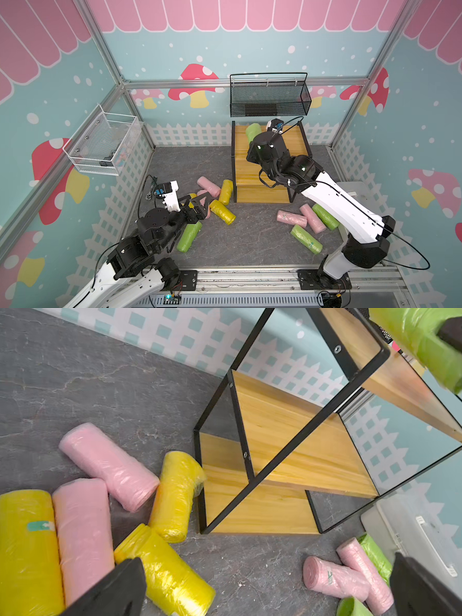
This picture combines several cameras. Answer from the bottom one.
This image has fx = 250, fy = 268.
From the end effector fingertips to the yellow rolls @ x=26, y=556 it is 0.293 metres.
